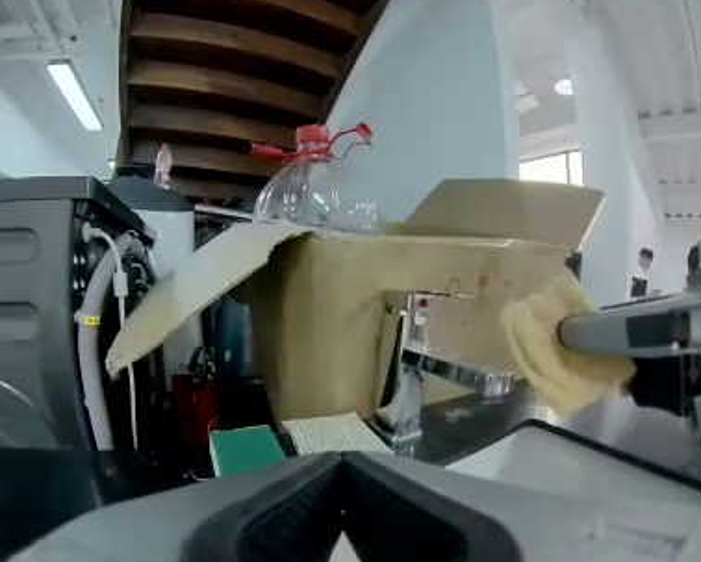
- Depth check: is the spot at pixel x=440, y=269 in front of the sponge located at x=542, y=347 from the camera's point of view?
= No
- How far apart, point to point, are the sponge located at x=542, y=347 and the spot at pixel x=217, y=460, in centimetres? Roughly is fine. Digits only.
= 27
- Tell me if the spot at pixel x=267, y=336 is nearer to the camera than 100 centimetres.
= Yes
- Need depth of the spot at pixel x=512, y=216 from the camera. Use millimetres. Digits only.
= 679
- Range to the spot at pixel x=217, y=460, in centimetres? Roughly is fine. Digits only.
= 19
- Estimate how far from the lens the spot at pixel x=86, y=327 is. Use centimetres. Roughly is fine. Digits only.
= 27
